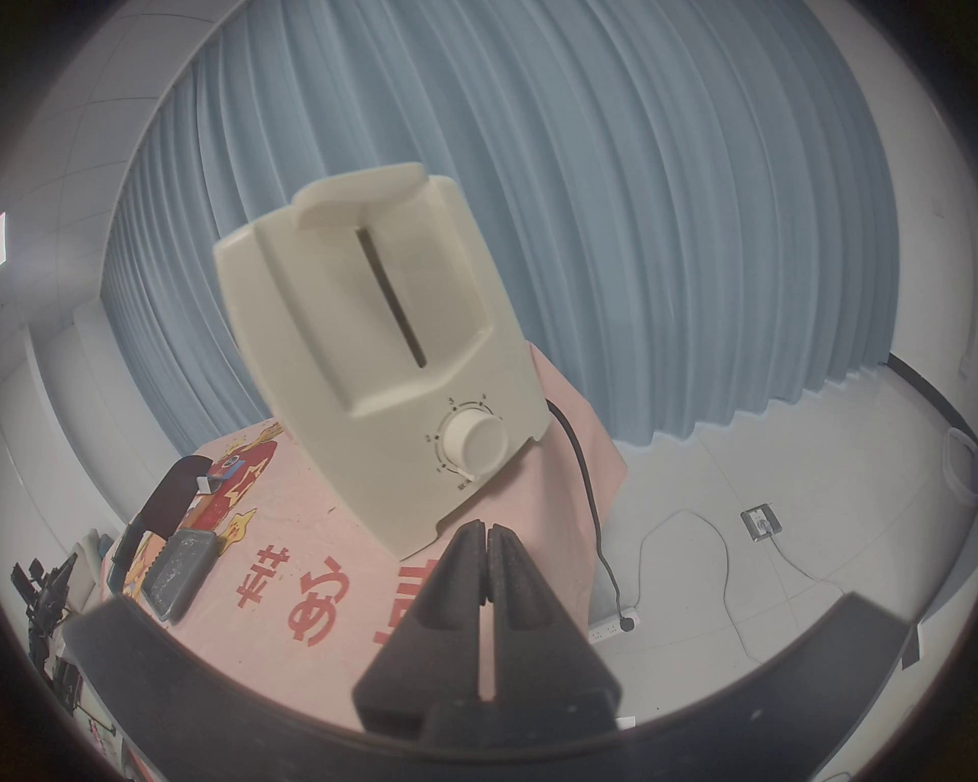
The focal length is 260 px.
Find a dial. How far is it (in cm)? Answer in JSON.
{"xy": [472, 443], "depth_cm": 11.2}
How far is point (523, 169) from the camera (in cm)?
60.7
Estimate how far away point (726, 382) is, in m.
0.836
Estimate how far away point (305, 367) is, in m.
0.084
